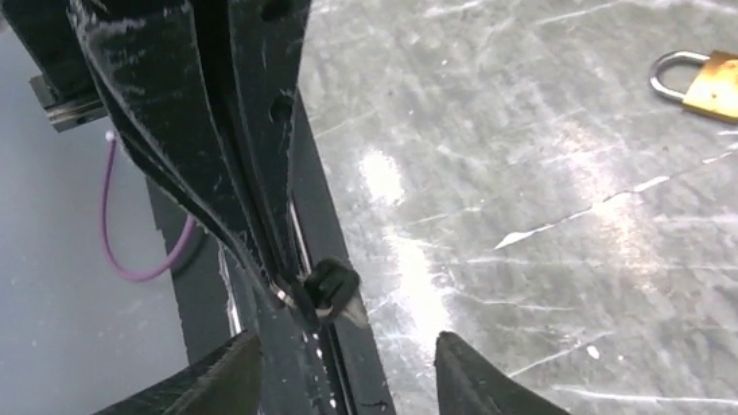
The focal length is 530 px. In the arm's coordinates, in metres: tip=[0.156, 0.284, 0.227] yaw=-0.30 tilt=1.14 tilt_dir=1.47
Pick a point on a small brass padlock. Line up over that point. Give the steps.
Small brass padlock: at (722, 90)
Spot straight below the gripper: (492, 374)
Gap right in the image ≈ 0.146 m
Gap up in the image ≈ 0.160 m
Image right, in the arm's axes = (cos(yaw), sin(yaw)) = (cos(-0.30), sin(-0.30)) = (0.955, -0.296)
Image up, in the arm's axes = (-sin(yaw), cos(yaw)) = (0.296, 0.955)
Move = gap right · image right + gap up · image up = 0.146 · (0.955, -0.296) + 0.160 · (0.296, 0.955) = (0.187, 0.110) m
New position = tip + move = (0.156, 0.284) + (0.187, 0.110) = (0.343, 0.394) m
Length of the move = √(0.187² + 0.110²) = 0.217 m
Lined up to begin with (within 0.02 m)? 0.217 ≥ 0.02, so no
